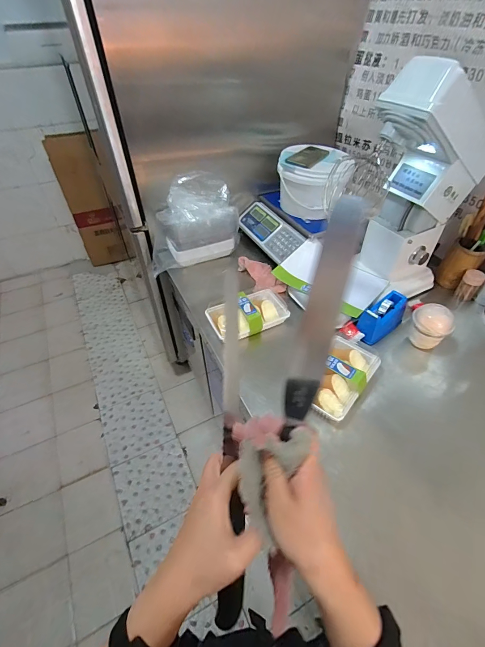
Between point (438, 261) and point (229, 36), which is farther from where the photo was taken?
point (229, 36)

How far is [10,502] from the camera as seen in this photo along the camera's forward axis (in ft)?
4.07

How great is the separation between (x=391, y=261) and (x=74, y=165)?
1.94 meters

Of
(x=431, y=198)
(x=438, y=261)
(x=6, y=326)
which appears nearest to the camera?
(x=431, y=198)

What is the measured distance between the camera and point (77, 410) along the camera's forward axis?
150.6 cm

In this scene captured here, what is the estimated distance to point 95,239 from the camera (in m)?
2.17

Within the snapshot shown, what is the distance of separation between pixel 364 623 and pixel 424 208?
820 mm

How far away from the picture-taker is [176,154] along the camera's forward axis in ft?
4.67

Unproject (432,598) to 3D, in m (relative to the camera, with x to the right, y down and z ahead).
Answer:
(0.275, 0.396, 0.455)

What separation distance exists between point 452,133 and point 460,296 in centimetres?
44.8

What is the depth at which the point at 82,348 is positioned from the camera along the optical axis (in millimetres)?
1802

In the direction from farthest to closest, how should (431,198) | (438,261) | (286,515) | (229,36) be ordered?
(229,36), (438,261), (431,198), (286,515)

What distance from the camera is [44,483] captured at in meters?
1.29

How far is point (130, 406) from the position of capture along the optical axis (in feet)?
5.12

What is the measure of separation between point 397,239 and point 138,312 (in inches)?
63.11

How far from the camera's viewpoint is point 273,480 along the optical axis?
28.7 centimetres

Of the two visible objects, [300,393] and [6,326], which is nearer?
[300,393]

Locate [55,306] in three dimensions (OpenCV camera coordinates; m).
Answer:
(-1.210, -0.111, 2.036)

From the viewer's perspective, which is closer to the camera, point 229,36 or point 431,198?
point 431,198

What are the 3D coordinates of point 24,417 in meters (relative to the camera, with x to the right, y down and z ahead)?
(-1.025, 0.441, 1.482)

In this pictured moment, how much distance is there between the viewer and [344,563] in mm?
267

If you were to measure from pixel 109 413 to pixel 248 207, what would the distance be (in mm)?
1141

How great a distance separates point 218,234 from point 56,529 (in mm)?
1244
